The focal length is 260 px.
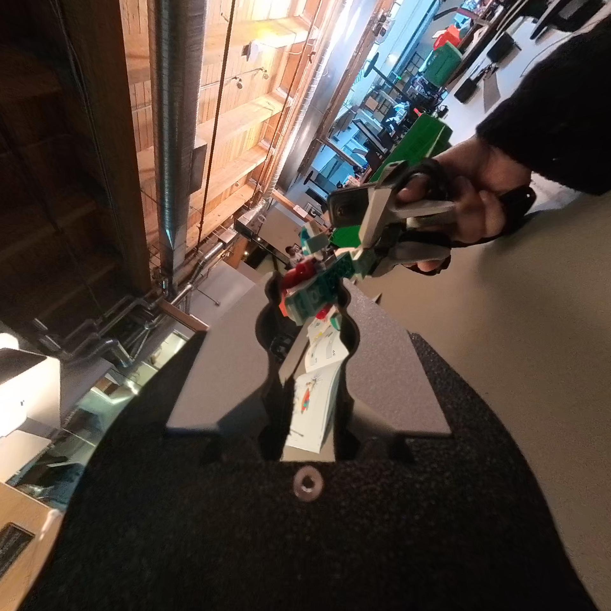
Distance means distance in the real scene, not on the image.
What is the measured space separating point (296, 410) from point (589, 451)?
334 mm

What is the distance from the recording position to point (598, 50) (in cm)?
16.2

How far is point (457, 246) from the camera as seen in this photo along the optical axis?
24.6 cm

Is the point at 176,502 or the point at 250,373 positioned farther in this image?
the point at 250,373

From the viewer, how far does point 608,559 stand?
85mm

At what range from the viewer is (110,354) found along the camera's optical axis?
4733mm

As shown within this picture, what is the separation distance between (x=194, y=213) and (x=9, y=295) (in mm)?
2902

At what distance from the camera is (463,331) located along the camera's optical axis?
205mm

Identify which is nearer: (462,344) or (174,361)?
(174,361)

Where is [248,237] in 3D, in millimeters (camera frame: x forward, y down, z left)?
(3596, -953, 797)

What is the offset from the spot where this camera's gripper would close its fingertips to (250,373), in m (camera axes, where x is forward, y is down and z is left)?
(-0.075, 0.036, 0.017)

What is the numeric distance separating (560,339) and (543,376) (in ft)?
0.08

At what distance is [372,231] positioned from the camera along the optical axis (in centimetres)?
17.6

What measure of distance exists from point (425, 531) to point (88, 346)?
553.8 cm

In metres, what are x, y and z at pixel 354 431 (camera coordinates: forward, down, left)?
(0.073, 0.036, -0.014)

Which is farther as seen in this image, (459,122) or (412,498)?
(459,122)

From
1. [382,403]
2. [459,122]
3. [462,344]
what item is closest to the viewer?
[382,403]

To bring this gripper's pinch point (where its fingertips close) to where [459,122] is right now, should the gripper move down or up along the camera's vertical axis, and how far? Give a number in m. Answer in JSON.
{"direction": "up", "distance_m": 0.706}

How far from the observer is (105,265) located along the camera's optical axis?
387.3 centimetres

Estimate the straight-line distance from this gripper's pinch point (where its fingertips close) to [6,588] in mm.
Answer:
477

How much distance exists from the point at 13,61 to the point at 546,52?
10.019 feet

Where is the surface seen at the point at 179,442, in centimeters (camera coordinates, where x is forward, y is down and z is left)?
(6.0, 3.2, 3.0)

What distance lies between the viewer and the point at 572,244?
17.0 cm

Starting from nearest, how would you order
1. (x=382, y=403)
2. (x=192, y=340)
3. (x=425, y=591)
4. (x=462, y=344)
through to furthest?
1. (x=425, y=591)
2. (x=382, y=403)
3. (x=192, y=340)
4. (x=462, y=344)

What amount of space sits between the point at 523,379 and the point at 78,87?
3.28 meters

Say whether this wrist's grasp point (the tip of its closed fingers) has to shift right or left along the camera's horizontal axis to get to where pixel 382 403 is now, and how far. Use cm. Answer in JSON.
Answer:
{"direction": "right", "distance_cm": 2.1}

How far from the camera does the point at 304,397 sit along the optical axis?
390 millimetres
